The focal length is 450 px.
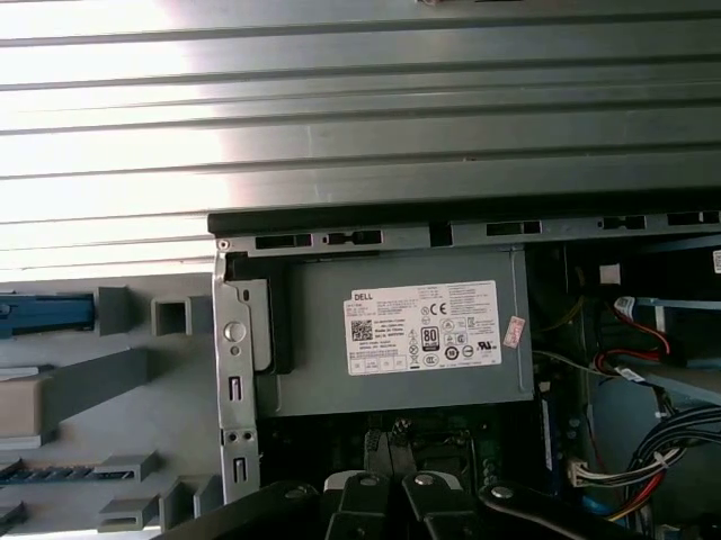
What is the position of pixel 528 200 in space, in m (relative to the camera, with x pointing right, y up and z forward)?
(0.081, 0.036, 0.215)

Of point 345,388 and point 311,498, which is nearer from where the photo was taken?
point 311,498

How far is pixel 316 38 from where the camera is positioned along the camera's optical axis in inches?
15.07

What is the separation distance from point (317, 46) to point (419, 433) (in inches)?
13.26

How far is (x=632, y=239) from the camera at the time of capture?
8.80 inches

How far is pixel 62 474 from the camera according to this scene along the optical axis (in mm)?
349

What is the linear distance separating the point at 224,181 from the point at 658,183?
14.76 inches

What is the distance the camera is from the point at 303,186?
38.0cm

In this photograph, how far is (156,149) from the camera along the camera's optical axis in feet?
1.241

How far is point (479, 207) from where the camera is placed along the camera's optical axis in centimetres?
21.4

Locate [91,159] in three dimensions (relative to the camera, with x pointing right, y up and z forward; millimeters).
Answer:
(-230, 99, 377)

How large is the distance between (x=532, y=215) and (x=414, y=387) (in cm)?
10.2

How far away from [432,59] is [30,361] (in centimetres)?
42.2

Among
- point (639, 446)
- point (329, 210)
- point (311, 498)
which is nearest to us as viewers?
point (311, 498)

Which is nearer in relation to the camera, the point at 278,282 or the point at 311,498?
the point at 311,498

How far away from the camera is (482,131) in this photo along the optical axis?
15.09 inches

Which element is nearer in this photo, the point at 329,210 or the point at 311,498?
the point at 311,498

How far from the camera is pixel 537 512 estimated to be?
97 millimetres

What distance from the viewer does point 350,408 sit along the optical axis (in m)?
0.220

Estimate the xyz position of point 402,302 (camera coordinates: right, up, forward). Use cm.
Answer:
(2.1, -1.4, 22.2)

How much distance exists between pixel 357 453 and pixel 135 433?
18.4cm

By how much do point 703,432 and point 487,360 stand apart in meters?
0.196

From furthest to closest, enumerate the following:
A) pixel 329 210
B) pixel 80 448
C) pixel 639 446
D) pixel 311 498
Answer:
pixel 80 448 → pixel 639 446 → pixel 329 210 → pixel 311 498
